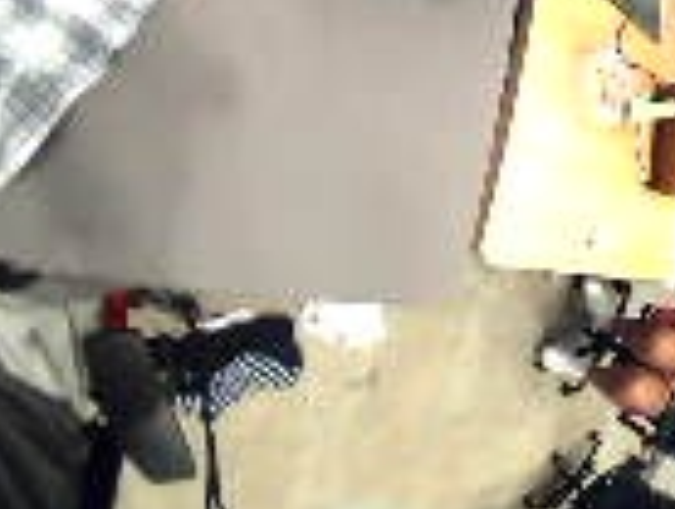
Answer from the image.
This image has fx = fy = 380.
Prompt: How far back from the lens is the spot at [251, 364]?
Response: The spot at [251, 364] sits 106 cm from the camera.

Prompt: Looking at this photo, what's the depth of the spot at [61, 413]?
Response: The distance between the camera and the spot at [61, 413] comes out to 48 cm.

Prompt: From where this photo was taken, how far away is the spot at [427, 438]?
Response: The estimated depth of the spot at [427, 438] from the camera is 151 cm.

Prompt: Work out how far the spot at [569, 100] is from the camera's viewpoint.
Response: The range from the camera to the spot at [569, 100] is 43 cm.

